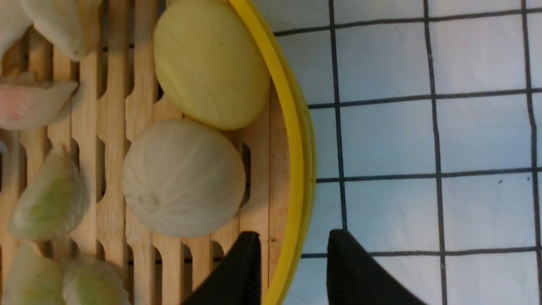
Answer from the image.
Say the depth of the spot at 82,160. A rough figure will do. Reply in plain English. Answer: Somewhere near 19 cm.
Who's farther from the camera here, the spot at 228,213 or the spot at 343,68? Reply in plain English. Answer: The more distant is the spot at 343,68.
The spot at 10,95 — depth? A rough figure will do. Reply in plain English. Answer: 17 cm, roughly.
What distance separates the spot at 401,69 from the camera? A rough figure will do. Reply in plain English. Answer: Roughly 19 cm from the viewpoint.
What's the camera depth reading for the spot at 445,134? A rough figure will do. Reply in plain English. Answer: Around 19 cm.
Report the depth value at the spot at 152,15. A rough figure will do. Reply in plain English. Answer: I'd estimate 18 cm.
